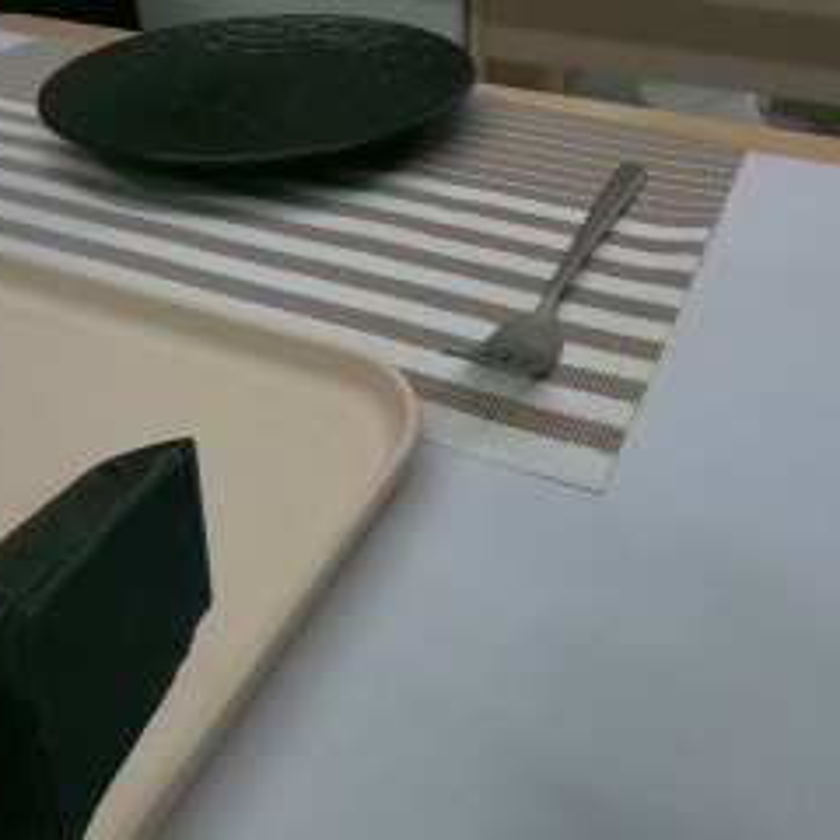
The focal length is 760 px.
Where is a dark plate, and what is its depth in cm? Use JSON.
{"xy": [278, 89], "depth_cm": 39.6}
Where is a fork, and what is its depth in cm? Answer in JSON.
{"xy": [519, 351], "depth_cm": 23.9}
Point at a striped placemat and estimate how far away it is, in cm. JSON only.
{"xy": [386, 253], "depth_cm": 28.6}
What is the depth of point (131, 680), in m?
0.075
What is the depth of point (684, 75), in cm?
133.8
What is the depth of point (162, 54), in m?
0.409
